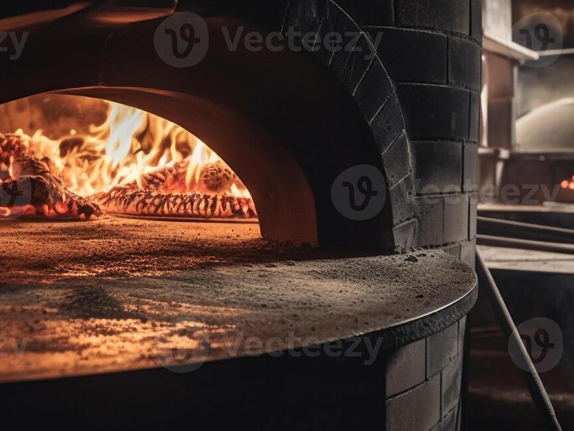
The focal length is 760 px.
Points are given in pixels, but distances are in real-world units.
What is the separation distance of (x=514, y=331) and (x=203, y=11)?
2312 mm

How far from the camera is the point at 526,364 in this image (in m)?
3.90

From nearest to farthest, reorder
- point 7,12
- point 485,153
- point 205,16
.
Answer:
point 7,12, point 205,16, point 485,153

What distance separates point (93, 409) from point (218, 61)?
145 centimetres

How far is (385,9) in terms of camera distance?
10.4ft

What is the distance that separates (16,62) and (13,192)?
1.98 metres

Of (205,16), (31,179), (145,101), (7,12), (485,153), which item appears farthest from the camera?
(485,153)

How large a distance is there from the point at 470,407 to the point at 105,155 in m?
3.19

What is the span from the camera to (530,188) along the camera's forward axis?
10196 millimetres

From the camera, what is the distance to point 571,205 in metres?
8.30

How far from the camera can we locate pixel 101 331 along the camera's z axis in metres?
1.92

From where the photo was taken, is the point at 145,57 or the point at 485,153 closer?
the point at 145,57

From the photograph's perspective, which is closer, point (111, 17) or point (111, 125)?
point (111, 17)

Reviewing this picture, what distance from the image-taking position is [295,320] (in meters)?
2.07

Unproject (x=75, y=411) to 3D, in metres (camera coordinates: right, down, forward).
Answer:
(-0.64, 0.59, 2.30)

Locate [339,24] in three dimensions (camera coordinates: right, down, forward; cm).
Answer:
(20, -75, 298)

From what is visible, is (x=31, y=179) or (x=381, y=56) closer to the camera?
(x=381, y=56)

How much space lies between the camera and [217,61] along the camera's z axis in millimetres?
3072

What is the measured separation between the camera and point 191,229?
4.18 m

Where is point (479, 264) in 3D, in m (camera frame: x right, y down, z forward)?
(1.05, 0.27, 4.13)

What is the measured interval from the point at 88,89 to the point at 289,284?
1343mm

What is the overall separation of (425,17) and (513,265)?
1.98m

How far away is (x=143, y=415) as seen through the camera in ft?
7.65
